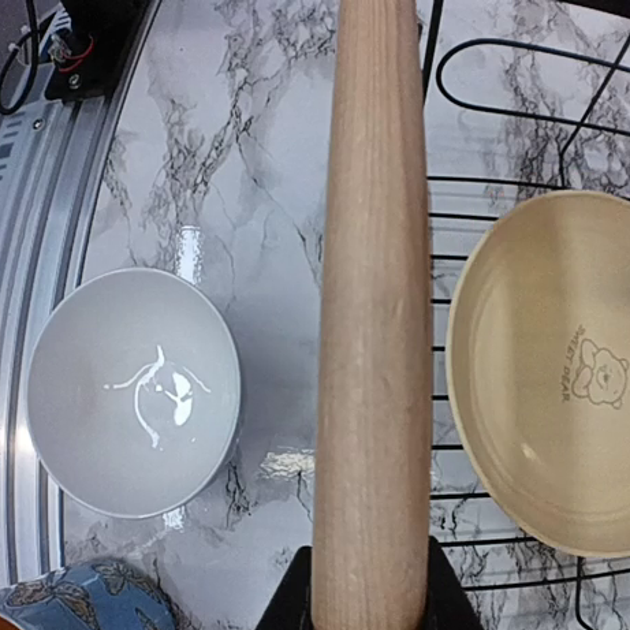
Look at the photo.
Q: Where is the white bowl at x=133, y=395 left-right relative to the gripper fingers, and how far?
A: left by 0.13 metres
Q: remaining TCP advance to the patterned mug at x=93, y=608?
A: approximately 0.03 metres
Q: Along the gripper's pointing direction, would the cream plate at x=595, y=388 lie beyond a 0.3 metres advance?
A: no
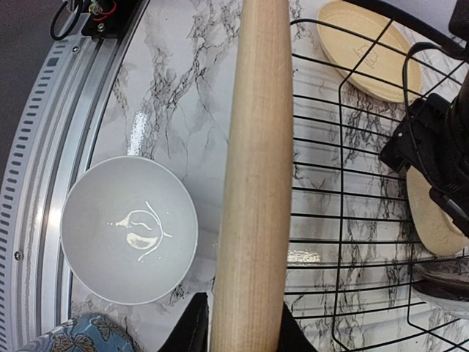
Q: Where is the white bowl at x=129, y=229 left-right relative to the gripper fingers, and how far?
A: left by 0.10 metres
Q: remaining TCP advance to the cream plate at x=344, y=48?
A: approximately 0.32 metres
Q: Along the gripper's pointing direction, would the white bowl at x=129, y=229 lie beyond a 0.08 metres advance?
A: yes
